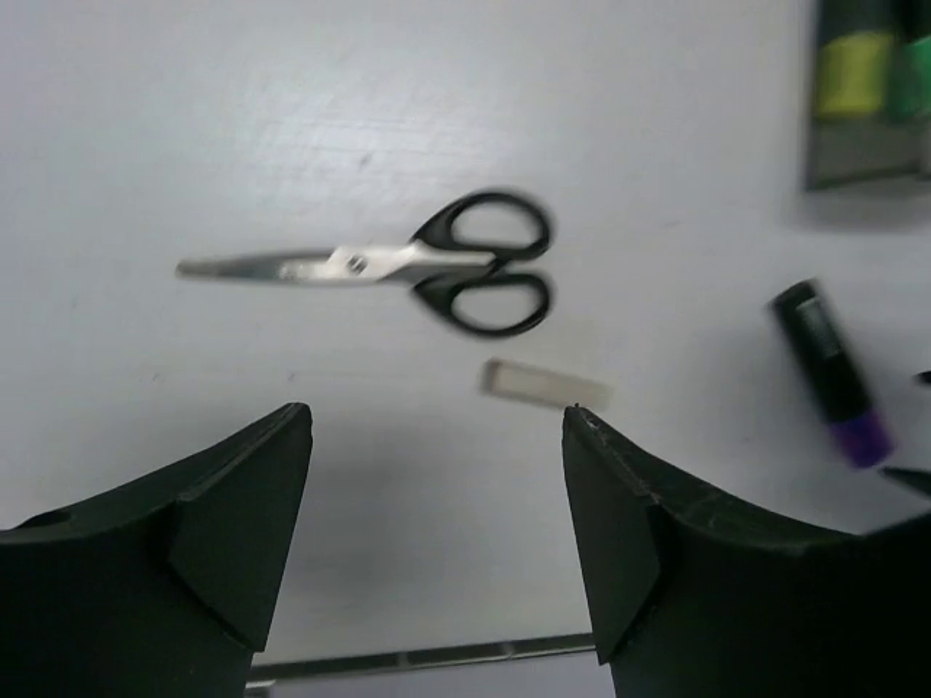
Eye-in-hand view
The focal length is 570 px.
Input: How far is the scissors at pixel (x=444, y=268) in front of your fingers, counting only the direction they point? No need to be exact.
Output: 10 cm
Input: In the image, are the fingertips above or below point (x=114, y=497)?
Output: Above
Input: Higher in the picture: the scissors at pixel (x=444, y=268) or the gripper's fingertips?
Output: The scissors at pixel (x=444, y=268)
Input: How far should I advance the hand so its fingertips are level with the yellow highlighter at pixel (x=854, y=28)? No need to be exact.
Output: 20 cm
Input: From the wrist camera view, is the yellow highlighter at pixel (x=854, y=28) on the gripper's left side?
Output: No
